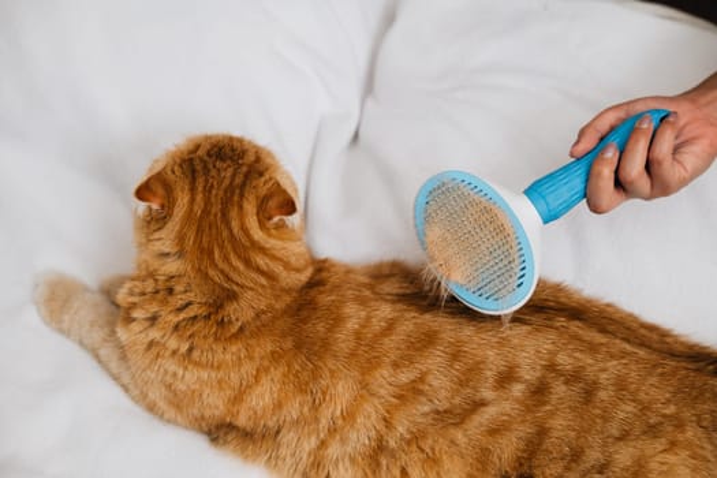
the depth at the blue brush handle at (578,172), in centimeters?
About 63.1 cm.
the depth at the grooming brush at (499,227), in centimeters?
About 61.2 cm.
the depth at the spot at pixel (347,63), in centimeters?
About 84.0 cm.
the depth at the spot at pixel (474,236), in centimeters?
About 62.7 cm.
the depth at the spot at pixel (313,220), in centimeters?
About 78.1 cm.
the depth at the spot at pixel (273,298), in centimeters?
About 68.1 cm.
